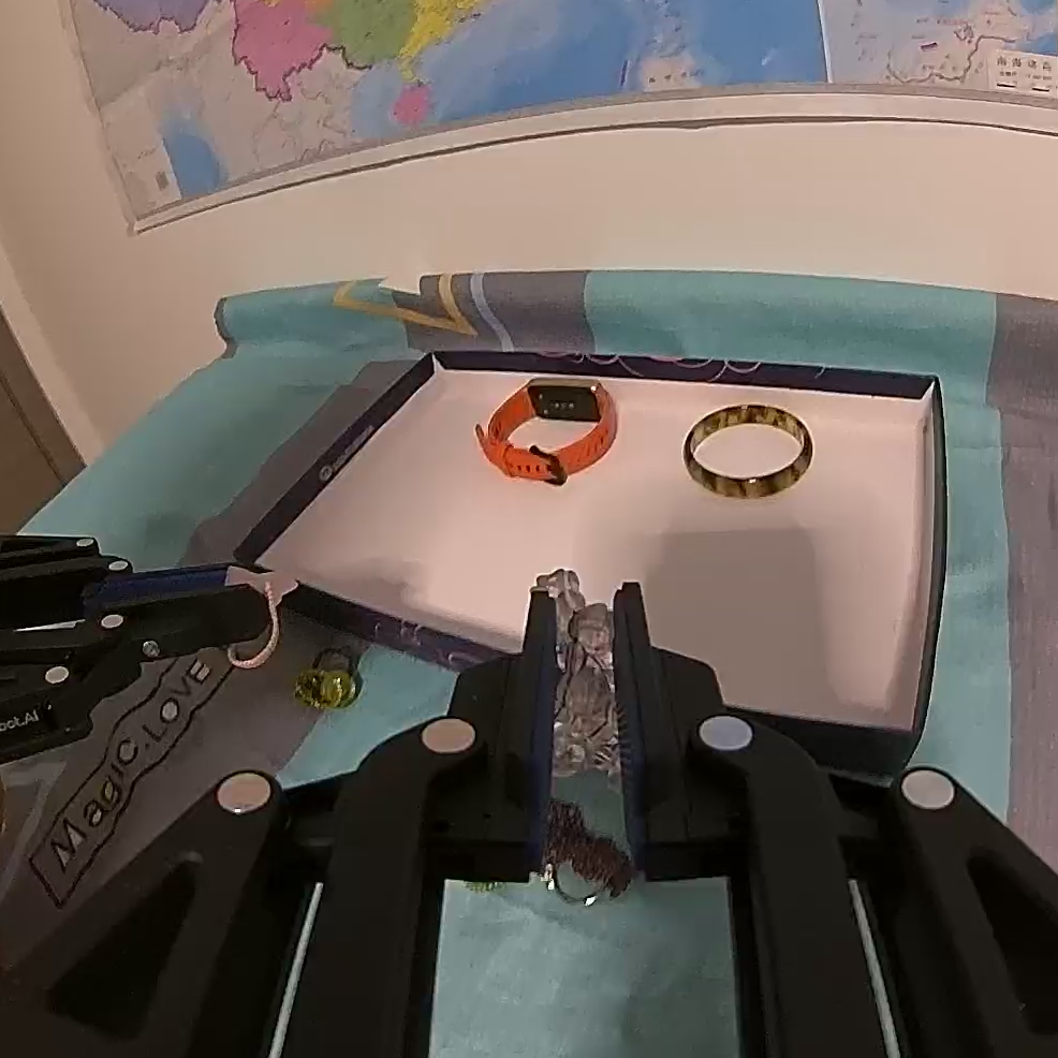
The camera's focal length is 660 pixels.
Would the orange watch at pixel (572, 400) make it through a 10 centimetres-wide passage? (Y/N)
Y
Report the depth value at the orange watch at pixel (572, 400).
It's roughly 35.3 centimetres from the lens.
